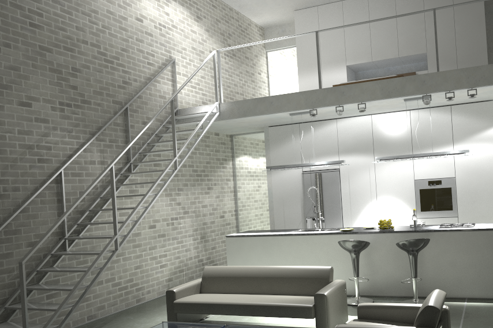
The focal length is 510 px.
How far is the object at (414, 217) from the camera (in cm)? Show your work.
Edge pixels: (414, 208), (414, 228)
True size ≈ 30.6 cm
Apparent size = 228 - 208 = 20 px
Depth = focal length × true size / apparent size = 510 × 30.6 / 20 = 780.3 cm
